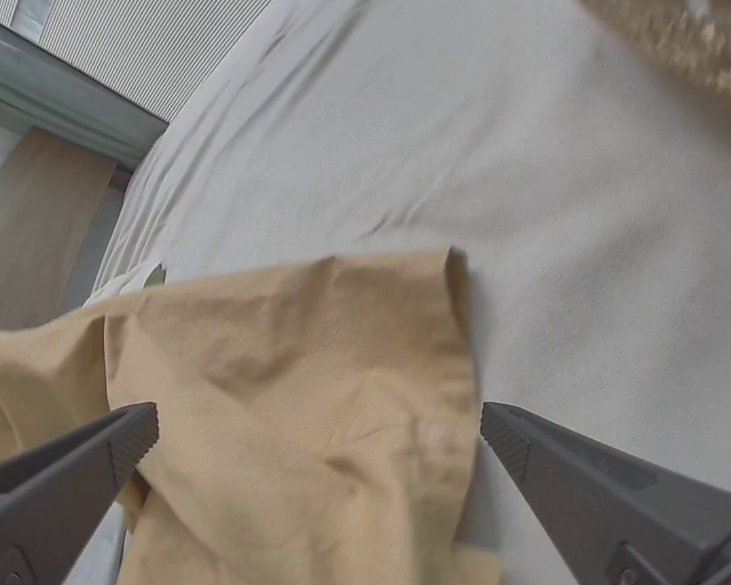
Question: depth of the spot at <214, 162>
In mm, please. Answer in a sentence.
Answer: From the viewpoint of this photo, the spot at <214, 162> is 494 mm away.

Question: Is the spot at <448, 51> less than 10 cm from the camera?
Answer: no

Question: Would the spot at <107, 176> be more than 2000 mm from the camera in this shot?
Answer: no

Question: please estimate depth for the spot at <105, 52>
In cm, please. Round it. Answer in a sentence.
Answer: Seen from the camera, the spot at <105, 52> lies at a depth of 87 cm.

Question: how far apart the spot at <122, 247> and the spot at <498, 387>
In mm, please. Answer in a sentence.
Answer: The direct distance between the spot at <122, 247> and the spot at <498, 387> works out to 940 mm.

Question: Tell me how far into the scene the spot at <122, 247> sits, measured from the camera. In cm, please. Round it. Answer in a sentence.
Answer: Along the camera's viewing axis, the spot at <122, 247> is 78 cm out.

